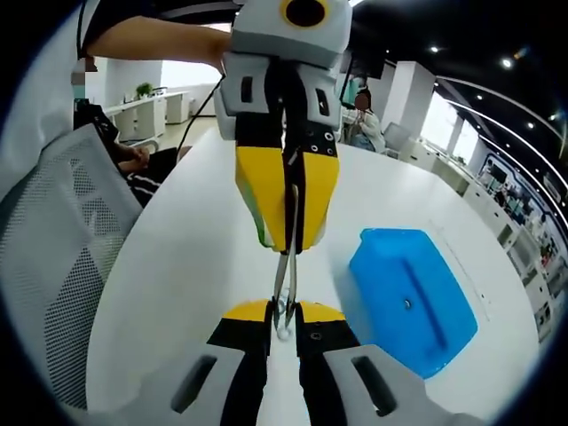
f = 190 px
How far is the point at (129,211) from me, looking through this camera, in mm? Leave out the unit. 199
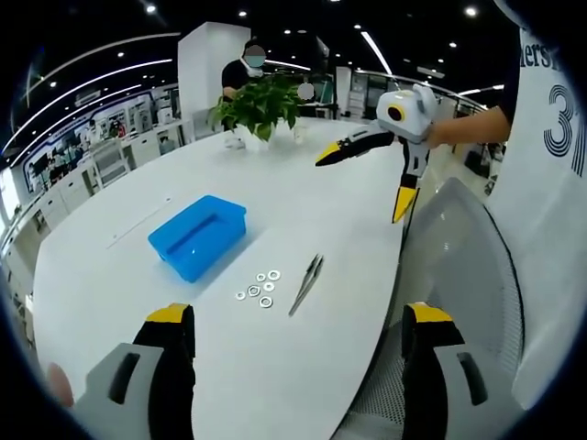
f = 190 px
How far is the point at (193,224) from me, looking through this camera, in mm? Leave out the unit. 371
